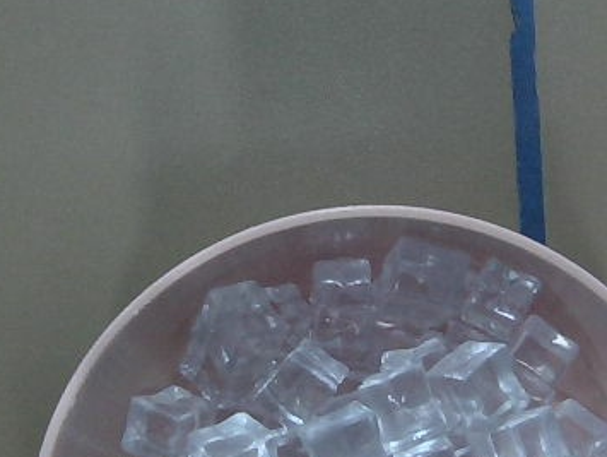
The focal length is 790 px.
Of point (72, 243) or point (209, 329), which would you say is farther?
point (72, 243)

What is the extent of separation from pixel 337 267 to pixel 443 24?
116 mm

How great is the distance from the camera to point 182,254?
327mm

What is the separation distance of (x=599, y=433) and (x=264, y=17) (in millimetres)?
204

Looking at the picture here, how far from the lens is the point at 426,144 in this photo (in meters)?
0.32

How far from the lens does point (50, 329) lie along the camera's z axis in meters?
0.33

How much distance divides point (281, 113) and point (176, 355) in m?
0.11

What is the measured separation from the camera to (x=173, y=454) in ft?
0.87

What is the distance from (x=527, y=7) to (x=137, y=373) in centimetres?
20.5

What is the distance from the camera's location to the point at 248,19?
32.7cm

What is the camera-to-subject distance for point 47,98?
1.093 ft

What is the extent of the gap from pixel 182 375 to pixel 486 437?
0.345ft

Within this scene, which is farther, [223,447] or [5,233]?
[5,233]

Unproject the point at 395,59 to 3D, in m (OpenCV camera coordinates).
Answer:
(0.037, -0.068, 0.322)

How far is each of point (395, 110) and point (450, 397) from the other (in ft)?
0.40

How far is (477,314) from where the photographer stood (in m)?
0.25

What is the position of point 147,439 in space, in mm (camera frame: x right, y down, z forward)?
(-53, 72, 267)

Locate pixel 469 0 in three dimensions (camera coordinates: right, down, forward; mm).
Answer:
(66, -90, 320)

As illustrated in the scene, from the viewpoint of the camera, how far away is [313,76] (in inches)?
12.76

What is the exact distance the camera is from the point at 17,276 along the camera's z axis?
0.33 metres

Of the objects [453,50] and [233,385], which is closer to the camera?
[233,385]
